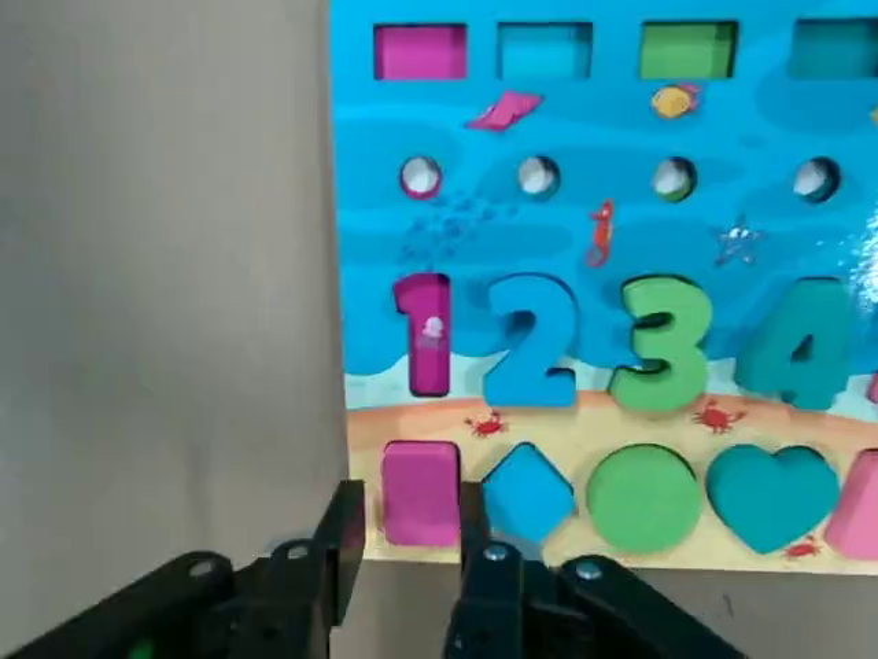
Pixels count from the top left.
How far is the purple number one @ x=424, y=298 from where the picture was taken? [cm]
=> Roughly 15.7 centimeters
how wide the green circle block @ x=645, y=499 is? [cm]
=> Roughly 3.4 centimeters
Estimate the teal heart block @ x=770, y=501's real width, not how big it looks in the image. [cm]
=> Roughly 3.5 centimeters
